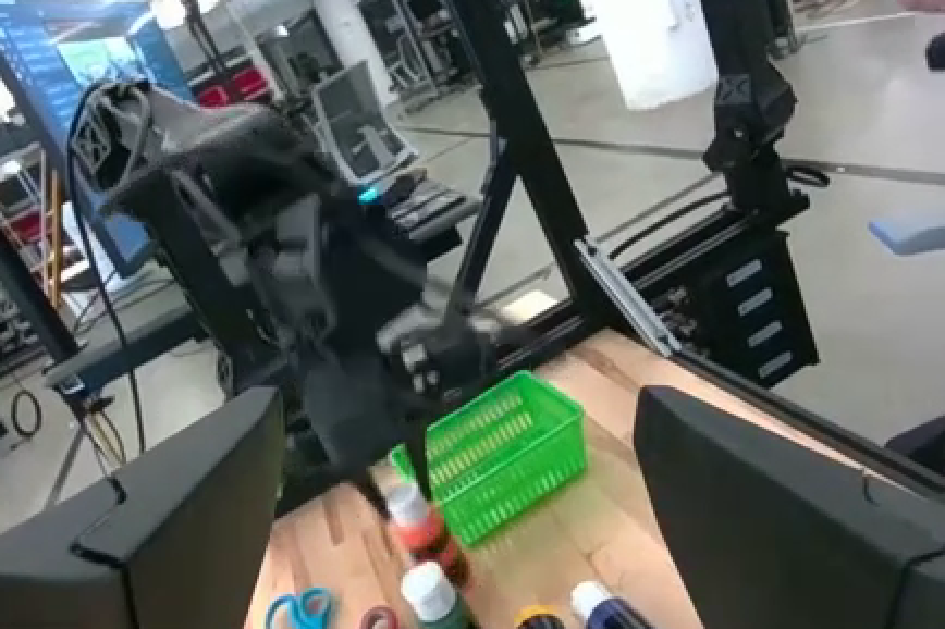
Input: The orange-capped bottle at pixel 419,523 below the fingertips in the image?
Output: Yes
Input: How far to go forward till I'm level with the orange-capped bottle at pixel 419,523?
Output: Around 29.9 cm
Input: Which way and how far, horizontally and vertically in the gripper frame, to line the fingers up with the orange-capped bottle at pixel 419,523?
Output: 0.3 cm to the right and 25.7 cm down
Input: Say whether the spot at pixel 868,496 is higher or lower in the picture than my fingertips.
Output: Lower
